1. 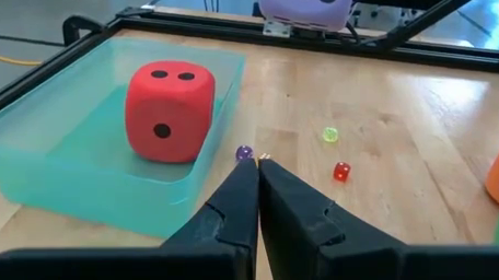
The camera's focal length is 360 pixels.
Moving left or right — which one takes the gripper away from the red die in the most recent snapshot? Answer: Right.
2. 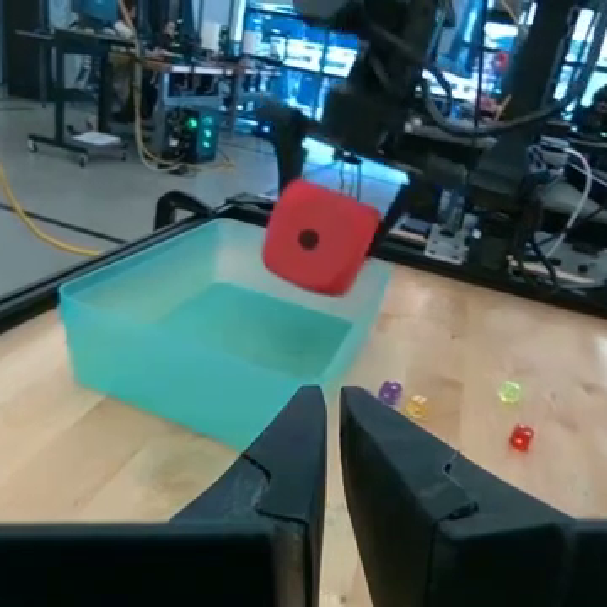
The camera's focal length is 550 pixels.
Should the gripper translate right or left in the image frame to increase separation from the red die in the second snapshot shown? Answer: Left.
